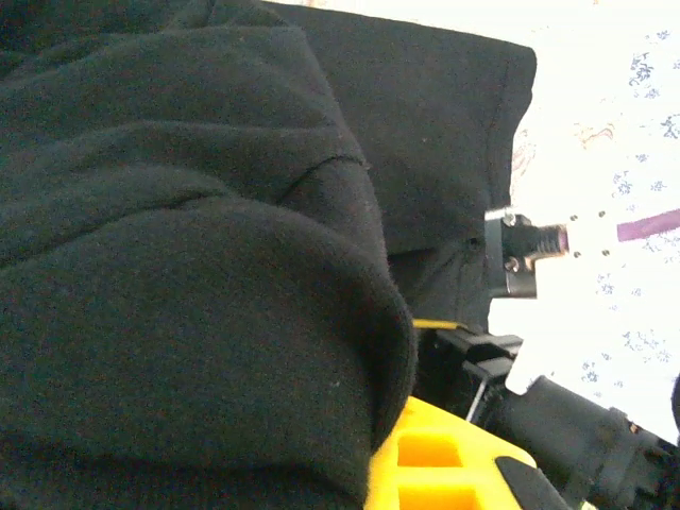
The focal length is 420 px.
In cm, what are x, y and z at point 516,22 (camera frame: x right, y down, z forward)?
(11.3, -15.3, 27.1)

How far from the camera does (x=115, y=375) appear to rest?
0.05 m

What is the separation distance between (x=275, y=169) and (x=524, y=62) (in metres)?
0.27

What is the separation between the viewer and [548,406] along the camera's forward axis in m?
0.16

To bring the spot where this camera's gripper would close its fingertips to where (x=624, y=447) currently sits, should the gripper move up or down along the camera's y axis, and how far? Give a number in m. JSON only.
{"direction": "down", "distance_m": 0.031}

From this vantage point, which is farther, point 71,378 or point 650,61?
point 650,61

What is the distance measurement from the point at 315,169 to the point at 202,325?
0.04m

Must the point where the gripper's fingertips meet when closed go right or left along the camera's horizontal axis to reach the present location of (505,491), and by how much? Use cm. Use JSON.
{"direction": "right", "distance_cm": 2.0}

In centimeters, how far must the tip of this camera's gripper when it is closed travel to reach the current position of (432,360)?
9.4

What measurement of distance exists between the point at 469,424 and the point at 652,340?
49.3 cm

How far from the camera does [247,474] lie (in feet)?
0.16

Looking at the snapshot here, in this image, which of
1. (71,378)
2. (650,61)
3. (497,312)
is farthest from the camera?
(650,61)

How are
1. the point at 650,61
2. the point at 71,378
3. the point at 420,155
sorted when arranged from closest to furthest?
the point at 71,378
the point at 420,155
the point at 650,61

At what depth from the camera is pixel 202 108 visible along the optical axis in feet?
0.26

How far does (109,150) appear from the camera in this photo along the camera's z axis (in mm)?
66

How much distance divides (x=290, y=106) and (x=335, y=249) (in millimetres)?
38

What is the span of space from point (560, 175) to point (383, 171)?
18.9cm

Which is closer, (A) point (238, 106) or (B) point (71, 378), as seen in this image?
(B) point (71, 378)

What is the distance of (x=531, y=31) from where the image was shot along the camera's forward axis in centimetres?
28.1

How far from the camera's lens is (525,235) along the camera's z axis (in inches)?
6.52

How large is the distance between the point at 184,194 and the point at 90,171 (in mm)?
16

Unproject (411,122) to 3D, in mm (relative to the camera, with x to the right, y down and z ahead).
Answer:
(38, -76, 238)

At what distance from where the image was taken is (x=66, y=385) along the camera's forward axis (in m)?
0.04

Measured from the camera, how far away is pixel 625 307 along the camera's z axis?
0.47 meters

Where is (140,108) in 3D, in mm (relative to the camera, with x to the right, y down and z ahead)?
(-38, -27, 77)

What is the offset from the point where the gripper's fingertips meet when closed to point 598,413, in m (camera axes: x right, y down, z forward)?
(0.094, 0.024, 0.062)

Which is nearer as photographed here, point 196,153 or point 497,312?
point 196,153
